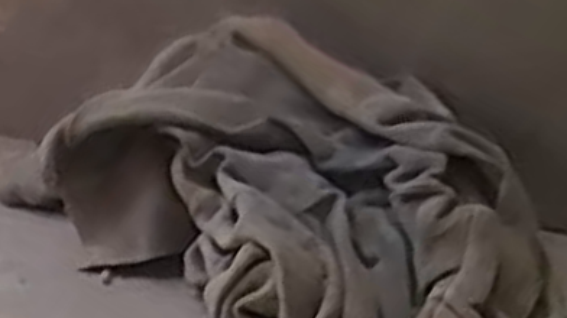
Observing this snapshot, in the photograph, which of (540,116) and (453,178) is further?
(540,116)

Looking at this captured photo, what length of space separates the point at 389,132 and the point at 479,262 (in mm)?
89

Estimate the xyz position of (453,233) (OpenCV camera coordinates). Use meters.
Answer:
(0.078, 0.035, 0.511)

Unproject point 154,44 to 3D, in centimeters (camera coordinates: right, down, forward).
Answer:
(-8.8, -7.9, 74.2)

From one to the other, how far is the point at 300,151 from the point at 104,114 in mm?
105

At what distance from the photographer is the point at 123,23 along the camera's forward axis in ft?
2.451

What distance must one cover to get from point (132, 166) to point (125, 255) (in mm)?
49

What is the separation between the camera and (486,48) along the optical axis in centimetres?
64.3

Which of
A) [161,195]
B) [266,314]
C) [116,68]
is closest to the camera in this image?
[266,314]

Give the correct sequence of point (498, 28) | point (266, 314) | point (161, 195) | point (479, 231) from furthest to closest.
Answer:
1. point (498, 28)
2. point (161, 195)
3. point (479, 231)
4. point (266, 314)

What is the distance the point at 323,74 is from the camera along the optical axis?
0.605 meters

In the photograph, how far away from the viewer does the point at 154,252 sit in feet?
1.888

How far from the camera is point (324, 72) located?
60.5cm

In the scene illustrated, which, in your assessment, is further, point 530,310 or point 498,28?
point 498,28

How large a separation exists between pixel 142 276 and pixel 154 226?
0.091 feet

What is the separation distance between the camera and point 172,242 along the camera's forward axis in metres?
0.571

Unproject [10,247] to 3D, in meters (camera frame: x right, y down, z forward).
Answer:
(-0.155, 0.050, 0.607)

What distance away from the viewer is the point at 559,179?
63.5 centimetres

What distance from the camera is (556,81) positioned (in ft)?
2.071

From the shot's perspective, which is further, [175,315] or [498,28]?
[498,28]

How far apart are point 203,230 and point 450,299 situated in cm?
13.2

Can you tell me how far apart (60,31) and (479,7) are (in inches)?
11.96

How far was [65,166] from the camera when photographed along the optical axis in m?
0.589
